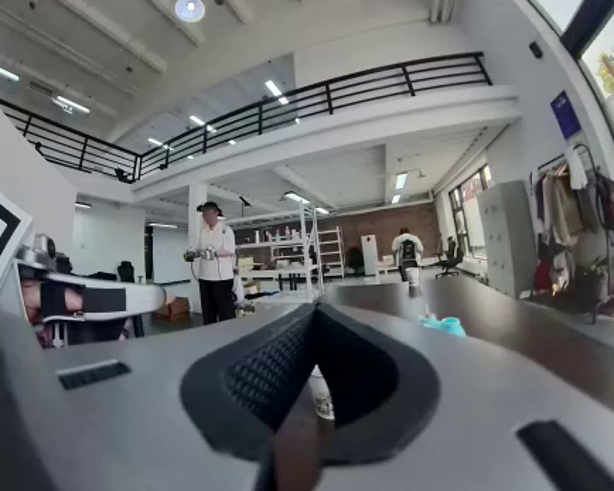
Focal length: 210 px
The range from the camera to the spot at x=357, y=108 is 2.36 m.
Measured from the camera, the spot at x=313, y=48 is 2.85 m away.
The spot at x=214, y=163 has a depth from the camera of 3.32 m.
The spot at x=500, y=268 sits 2.57 m from the camera.
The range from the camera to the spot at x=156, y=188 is 4.00 m.
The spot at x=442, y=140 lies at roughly 2.85 m from the camera.
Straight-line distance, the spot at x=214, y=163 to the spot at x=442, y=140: 3.91 m.
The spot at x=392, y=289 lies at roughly 1.07 m from the camera.
